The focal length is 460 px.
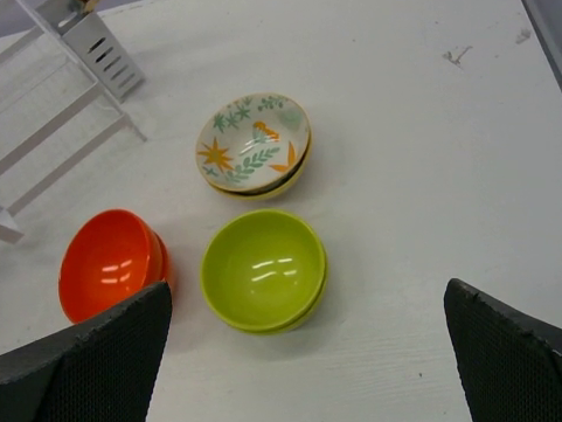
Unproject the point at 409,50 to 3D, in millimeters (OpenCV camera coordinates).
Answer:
(155, -193, 548)

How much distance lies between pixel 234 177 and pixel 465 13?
0.347 metres

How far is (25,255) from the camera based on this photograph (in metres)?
0.568

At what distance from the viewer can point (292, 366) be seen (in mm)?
418

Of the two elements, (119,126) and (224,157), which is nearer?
(224,157)

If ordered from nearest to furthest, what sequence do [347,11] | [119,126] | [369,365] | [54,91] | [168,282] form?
[369,365]
[168,282]
[119,126]
[347,11]
[54,91]

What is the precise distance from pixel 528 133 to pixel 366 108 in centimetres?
17.6

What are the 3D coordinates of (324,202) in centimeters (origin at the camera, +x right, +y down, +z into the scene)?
(4.6, -0.8, 48.6)

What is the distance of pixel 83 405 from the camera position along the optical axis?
0.093 metres

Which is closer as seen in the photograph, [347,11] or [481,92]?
[481,92]

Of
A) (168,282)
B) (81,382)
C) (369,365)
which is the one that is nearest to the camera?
(81,382)

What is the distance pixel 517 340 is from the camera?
92 millimetres

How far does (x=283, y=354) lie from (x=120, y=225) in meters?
0.201

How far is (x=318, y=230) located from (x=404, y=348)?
0.476 ft

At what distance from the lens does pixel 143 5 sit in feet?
2.410

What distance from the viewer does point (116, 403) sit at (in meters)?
0.108

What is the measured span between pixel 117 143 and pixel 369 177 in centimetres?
33.5

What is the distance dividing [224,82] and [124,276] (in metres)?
0.285

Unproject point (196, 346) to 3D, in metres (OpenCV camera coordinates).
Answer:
(-0.082, 0.133, 0.453)

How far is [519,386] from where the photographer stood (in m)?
0.091

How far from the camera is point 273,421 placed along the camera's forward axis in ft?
1.315

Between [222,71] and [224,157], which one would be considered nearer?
[224,157]

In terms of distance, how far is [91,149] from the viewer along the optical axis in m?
0.560
